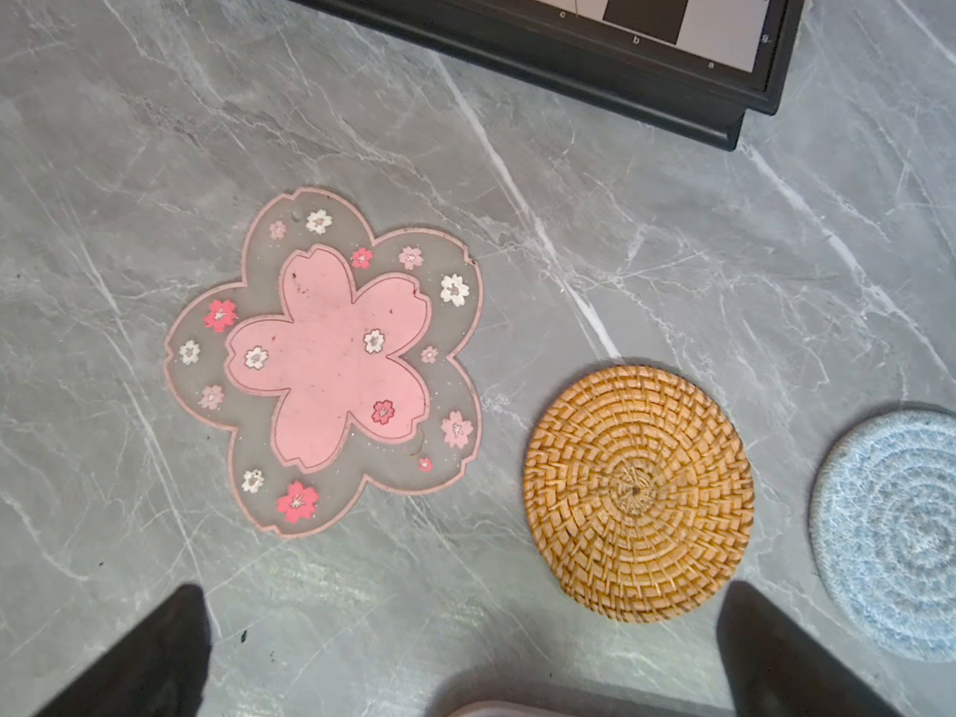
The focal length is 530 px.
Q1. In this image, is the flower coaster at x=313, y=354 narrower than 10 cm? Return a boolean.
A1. False

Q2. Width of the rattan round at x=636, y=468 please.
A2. 10.7 cm.

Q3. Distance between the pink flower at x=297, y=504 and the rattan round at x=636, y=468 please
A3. 15.9 cm.

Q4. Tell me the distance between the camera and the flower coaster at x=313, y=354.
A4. 25.4 cm.

